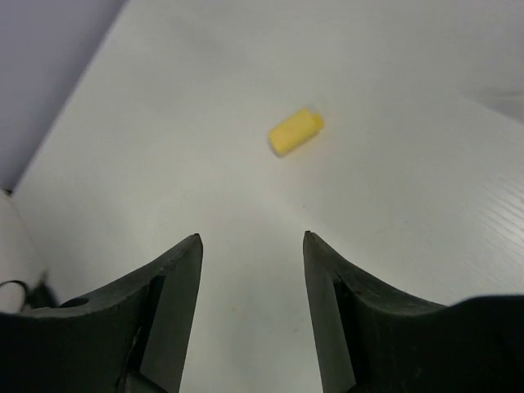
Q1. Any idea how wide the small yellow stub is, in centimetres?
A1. Approximately 2 cm.

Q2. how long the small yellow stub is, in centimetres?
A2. 5 cm end to end.

